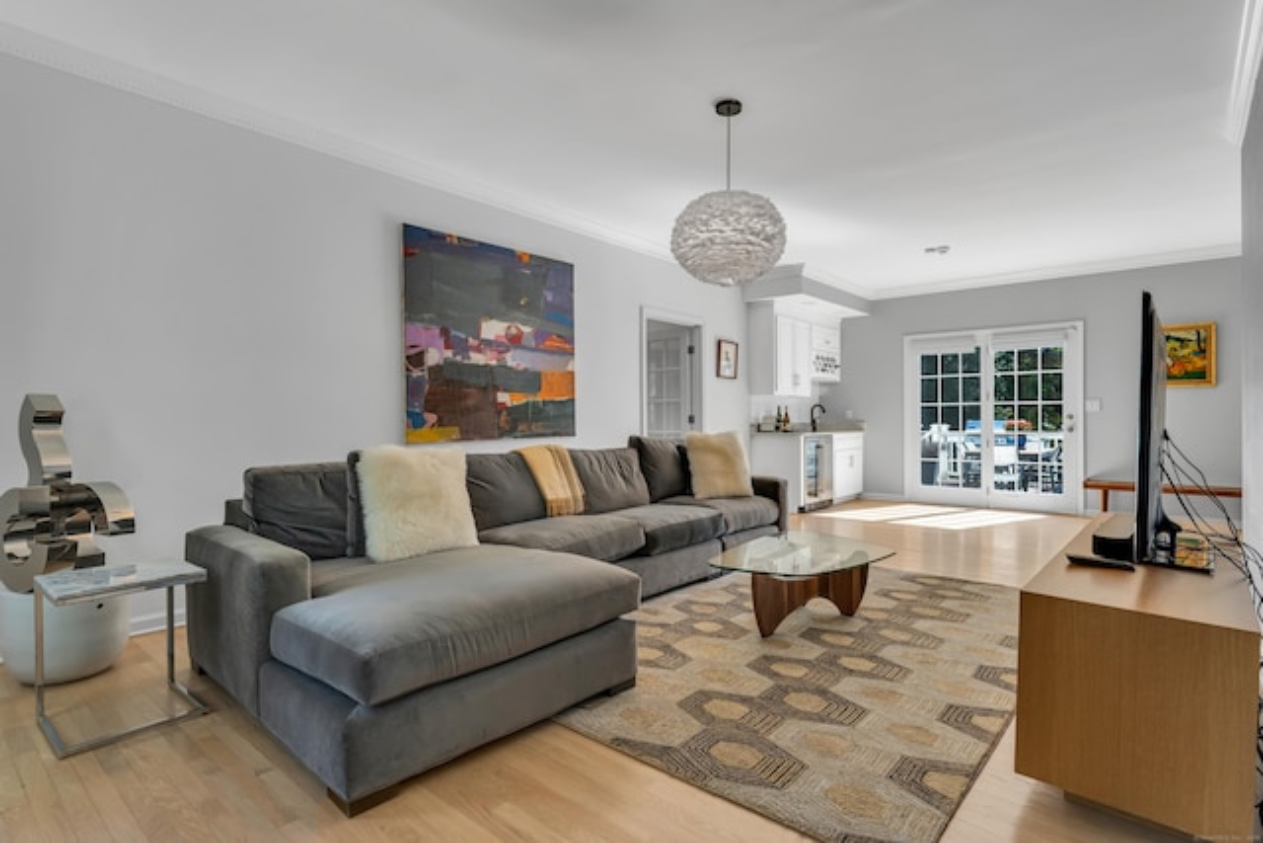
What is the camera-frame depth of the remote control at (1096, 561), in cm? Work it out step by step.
Opposite edges: (1066, 559), (1134, 565)
True span across the view ≈ 20.2 cm
Span in pixels = √((1134 − 1066)² + (565 − 559)²) = 68 px
Focal length ≈ 660 px
Depth = focal length × true span / span in pixels = 660 × 20.2 / 68 = 196.1 cm
